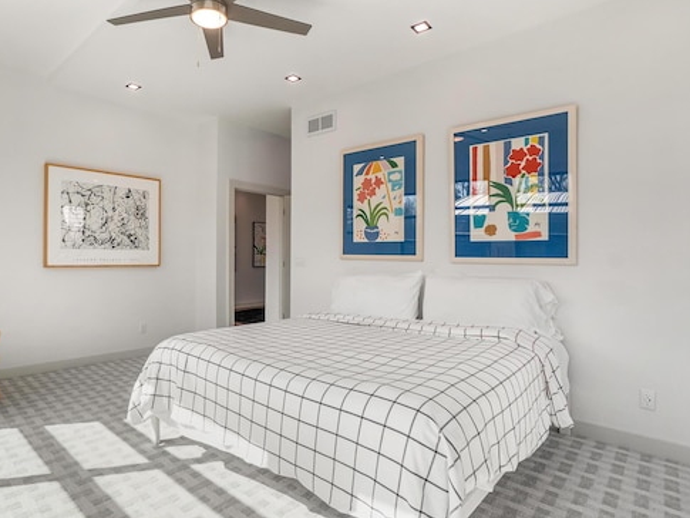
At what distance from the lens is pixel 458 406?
165 cm

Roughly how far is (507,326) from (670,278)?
3.10 ft

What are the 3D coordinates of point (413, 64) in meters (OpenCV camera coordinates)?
(0.57, -1.67, 3.66)

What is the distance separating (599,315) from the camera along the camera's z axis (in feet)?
9.60

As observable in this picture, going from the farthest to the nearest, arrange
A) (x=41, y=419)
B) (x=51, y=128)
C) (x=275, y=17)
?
(x=51, y=128) > (x=41, y=419) > (x=275, y=17)

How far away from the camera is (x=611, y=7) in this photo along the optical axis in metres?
2.85

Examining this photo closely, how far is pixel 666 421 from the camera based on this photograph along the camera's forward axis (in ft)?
8.97

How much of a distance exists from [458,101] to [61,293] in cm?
415

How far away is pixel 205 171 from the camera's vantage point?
17.0ft

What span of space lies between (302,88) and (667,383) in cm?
362

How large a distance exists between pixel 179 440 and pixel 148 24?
2.82 meters

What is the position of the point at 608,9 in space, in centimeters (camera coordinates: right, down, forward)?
(168, -162, 286)

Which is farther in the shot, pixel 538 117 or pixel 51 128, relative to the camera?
pixel 51 128

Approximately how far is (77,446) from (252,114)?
147 inches

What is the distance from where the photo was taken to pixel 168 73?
145 inches

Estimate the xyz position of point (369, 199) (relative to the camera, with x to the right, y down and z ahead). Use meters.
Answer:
(0.21, -0.55, 3.96)

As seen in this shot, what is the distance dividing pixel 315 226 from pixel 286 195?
1733 millimetres

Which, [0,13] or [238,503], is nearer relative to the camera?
[238,503]

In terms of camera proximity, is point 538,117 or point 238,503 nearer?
point 238,503

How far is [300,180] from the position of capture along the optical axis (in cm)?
447

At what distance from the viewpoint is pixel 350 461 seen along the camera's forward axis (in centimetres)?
163

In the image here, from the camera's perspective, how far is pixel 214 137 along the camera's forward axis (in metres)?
5.03

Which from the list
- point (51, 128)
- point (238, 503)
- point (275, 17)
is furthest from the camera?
point (51, 128)
